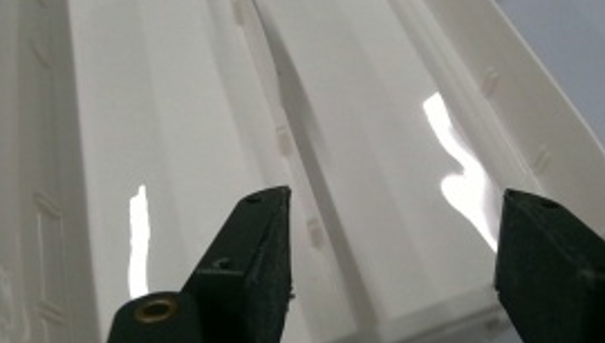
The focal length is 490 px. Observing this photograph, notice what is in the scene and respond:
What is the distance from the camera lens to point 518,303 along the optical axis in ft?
0.284

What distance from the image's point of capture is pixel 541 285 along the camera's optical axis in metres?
0.078

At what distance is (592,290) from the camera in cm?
6.5

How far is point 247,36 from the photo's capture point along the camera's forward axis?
1.083 feet

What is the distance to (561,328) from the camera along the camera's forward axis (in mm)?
72

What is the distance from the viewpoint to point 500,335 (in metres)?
0.238

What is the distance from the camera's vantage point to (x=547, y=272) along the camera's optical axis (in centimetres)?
7.6

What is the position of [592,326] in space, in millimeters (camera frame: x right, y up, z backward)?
(42, -22, -66)

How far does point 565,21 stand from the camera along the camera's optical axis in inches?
13.66

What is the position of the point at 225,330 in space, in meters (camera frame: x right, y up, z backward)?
(-0.011, -0.024, -0.073)

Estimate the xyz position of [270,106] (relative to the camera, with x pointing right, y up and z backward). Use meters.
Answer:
(-0.019, 0.039, -0.302)

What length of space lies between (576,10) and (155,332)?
1.286ft

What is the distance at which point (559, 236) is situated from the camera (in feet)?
0.249
